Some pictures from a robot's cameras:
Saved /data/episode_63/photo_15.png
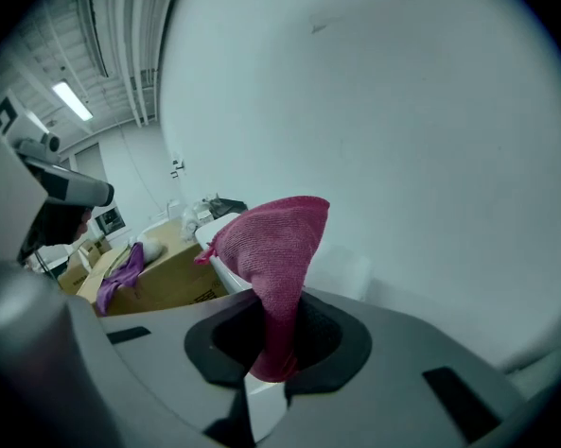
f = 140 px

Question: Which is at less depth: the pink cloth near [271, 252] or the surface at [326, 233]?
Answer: the pink cloth near [271, 252]

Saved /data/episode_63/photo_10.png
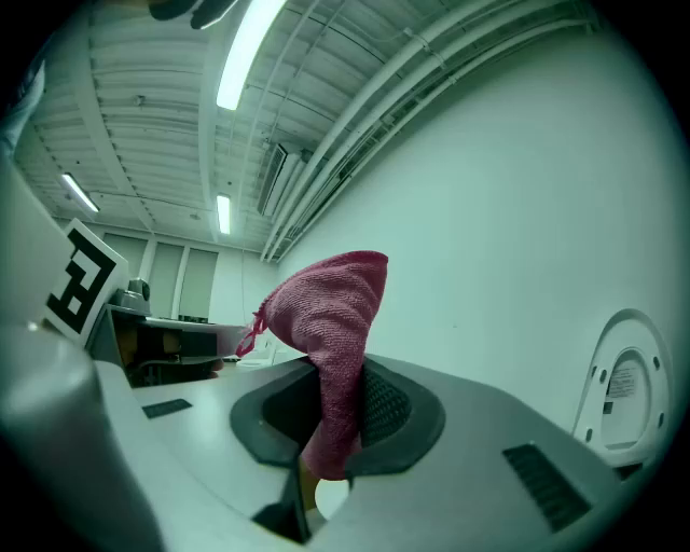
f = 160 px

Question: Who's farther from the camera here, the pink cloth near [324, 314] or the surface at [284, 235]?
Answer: the surface at [284, 235]

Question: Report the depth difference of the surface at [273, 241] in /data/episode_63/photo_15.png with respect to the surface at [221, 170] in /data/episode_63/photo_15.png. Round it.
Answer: -50 cm

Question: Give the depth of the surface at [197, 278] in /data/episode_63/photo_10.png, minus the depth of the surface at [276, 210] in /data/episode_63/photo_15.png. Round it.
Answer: 291 cm

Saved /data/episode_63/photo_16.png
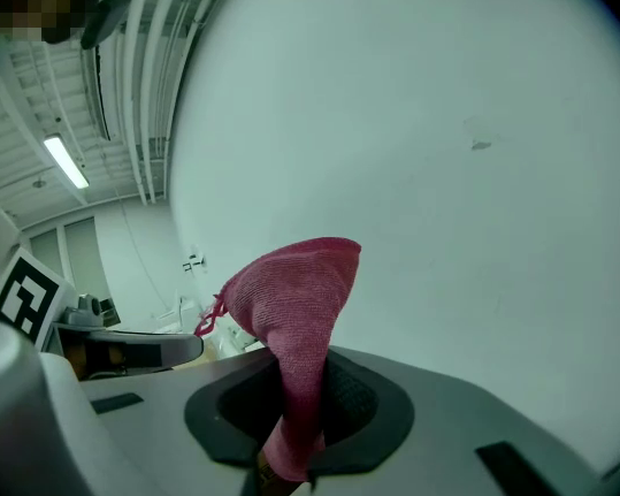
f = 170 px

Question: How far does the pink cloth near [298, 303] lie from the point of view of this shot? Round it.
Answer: 9 cm

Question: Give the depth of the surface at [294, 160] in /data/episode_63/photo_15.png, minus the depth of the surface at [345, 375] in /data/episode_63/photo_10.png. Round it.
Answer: 21 cm

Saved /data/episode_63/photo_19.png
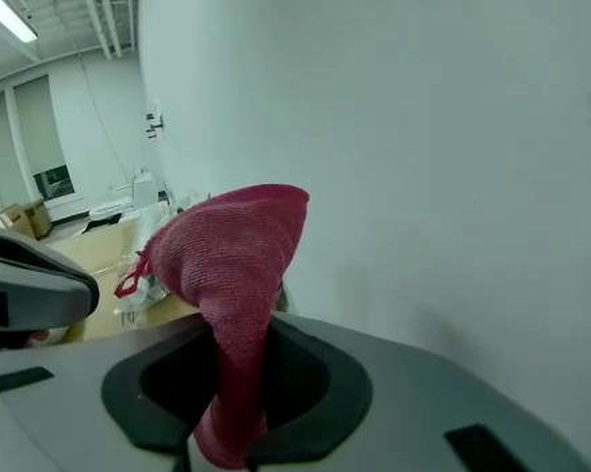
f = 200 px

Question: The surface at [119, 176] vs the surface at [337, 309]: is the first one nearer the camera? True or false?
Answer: false

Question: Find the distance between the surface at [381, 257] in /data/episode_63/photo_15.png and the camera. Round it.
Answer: 23 cm

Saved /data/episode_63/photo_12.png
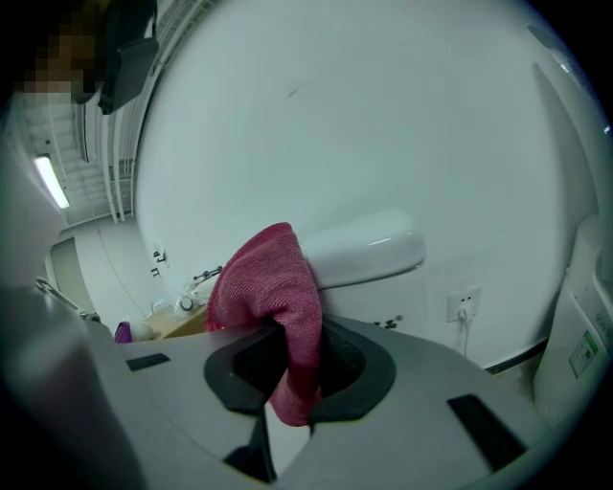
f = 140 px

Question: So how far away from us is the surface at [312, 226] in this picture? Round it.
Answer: 33 cm

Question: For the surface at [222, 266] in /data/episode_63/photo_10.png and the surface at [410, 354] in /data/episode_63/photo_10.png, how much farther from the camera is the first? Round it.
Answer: 250 cm

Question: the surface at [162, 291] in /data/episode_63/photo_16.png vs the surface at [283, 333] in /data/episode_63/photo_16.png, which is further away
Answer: the surface at [162, 291] in /data/episode_63/photo_16.png

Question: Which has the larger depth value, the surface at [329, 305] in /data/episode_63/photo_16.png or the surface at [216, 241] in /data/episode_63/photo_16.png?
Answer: the surface at [216, 241] in /data/episode_63/photo_16.png

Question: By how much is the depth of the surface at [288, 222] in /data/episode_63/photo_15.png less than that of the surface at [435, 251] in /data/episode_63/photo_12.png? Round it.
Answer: 13 cm

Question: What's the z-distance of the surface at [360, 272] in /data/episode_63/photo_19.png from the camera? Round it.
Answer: 18 cm

